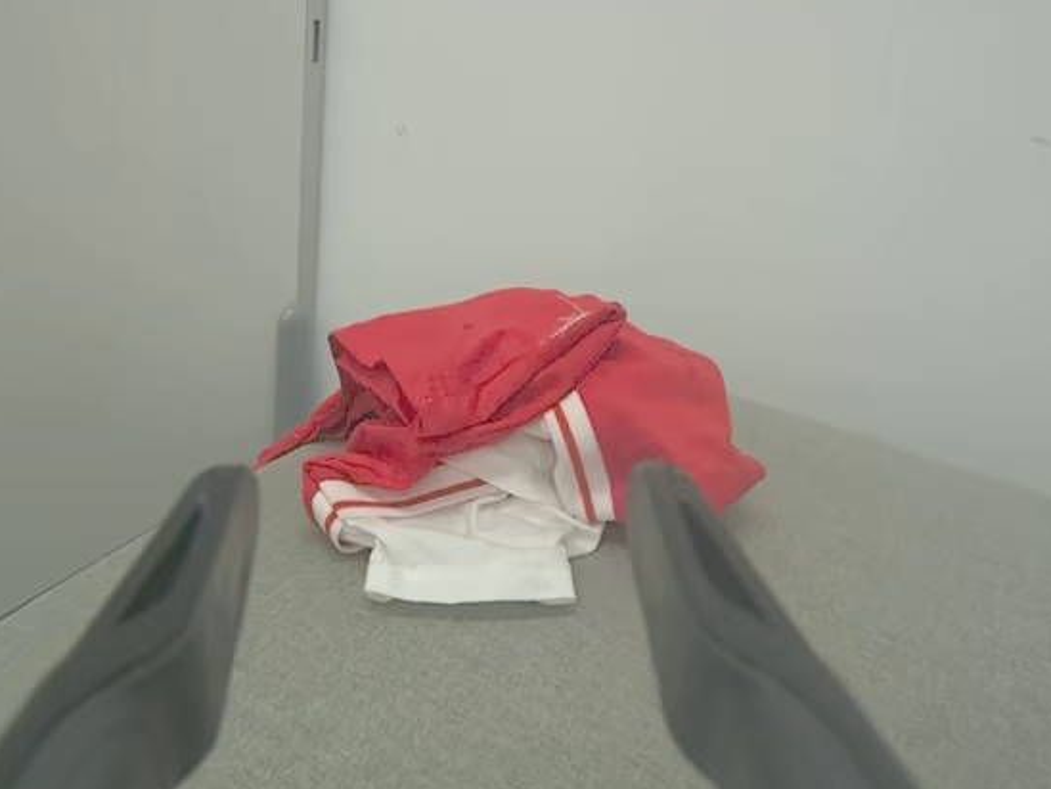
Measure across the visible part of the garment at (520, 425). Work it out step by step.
Actual size ≈ 16.8 cm
Opposite edges: (329, 540), (664, 339)
Size in the image = sqrt((664 - 329)^2 + (540 - 339)^2) = 391 px
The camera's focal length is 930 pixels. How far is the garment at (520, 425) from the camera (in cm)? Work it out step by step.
Depth = focal length * actual size / size in the image = 930 * 16.8 / 391 = 40.0 cm
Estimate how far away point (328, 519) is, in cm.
38.1
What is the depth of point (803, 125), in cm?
68.9
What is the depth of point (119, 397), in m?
0.819
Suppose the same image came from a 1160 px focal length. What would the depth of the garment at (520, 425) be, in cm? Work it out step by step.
Depth = focal length * actual size / size in the image = 1160 * 16.8 / 391 = 49.8 cm
